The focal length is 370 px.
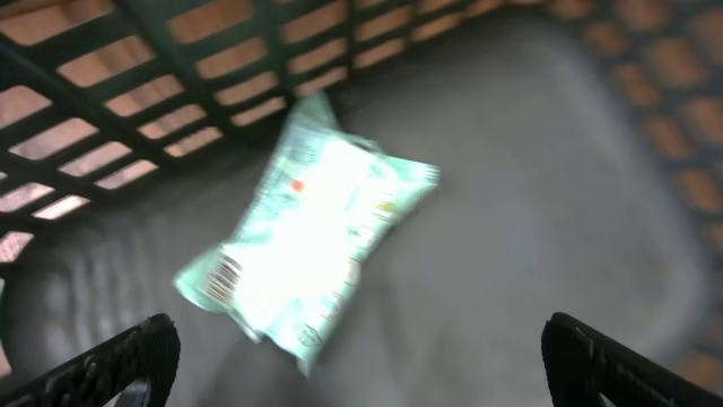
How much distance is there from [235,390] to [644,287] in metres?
0.241

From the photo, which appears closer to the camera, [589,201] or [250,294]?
[250,294]

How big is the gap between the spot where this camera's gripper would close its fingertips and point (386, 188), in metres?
0.101

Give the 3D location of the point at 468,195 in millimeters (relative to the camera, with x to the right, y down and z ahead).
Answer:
(63, -6, 221)

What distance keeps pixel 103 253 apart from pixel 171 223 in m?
0.038

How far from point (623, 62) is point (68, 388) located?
28.8 centimetres

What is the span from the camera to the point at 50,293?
19.0 cm

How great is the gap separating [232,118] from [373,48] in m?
0.083

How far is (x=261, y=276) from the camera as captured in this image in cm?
18.0

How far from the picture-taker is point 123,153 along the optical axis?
7.06 inches

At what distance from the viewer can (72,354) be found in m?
0.187

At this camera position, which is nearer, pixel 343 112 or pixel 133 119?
pixel 133 119

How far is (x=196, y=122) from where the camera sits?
0.607 ft

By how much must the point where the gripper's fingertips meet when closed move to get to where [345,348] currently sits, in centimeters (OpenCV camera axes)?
(-0.9, 4.6, 10.7)

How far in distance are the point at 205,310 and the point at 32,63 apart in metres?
0.130

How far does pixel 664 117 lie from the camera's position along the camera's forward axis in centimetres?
21.0

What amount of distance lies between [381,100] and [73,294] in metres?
0.199

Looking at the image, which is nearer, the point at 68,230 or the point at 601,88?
the point at 68,230

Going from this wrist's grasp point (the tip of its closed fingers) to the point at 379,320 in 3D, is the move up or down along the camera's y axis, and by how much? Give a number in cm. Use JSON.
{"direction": "down", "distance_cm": 3.1}

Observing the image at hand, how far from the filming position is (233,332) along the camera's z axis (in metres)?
0.195

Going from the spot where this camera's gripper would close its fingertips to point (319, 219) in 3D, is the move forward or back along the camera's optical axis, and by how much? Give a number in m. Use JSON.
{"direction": "forward", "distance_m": 0.090}

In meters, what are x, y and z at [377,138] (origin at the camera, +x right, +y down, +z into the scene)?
(0.009, -0.039, 0.219)

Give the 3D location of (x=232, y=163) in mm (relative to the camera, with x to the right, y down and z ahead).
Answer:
(-74, -23, 208)

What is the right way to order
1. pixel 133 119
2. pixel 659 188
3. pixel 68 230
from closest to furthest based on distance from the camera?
pixel 133 119, pixel 68 230, pixel 659 188

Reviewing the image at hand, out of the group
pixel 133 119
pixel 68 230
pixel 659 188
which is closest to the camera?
pixel 133 119

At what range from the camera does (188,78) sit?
157mm

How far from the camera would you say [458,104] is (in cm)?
22.7
